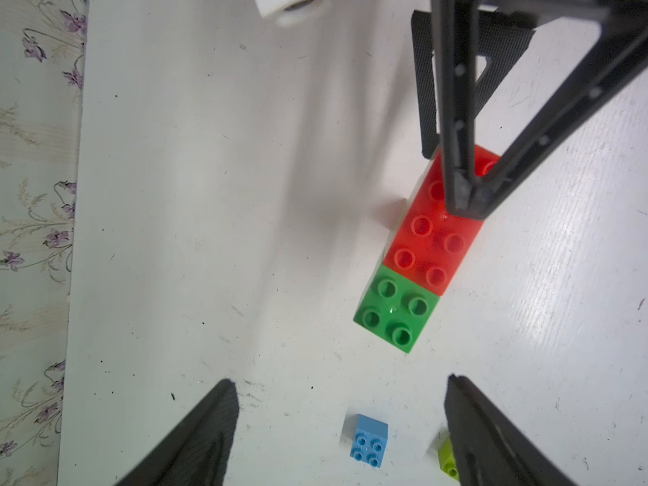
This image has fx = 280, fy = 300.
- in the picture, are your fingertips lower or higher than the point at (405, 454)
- Higher.
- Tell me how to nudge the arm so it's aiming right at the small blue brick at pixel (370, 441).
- 2.4cm right, then 20.6cm down.
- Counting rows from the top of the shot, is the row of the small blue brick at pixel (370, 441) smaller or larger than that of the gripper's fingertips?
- Larger.
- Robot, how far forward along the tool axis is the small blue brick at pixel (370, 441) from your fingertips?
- 9.5cm.
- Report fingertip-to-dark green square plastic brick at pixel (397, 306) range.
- 4.9cm.
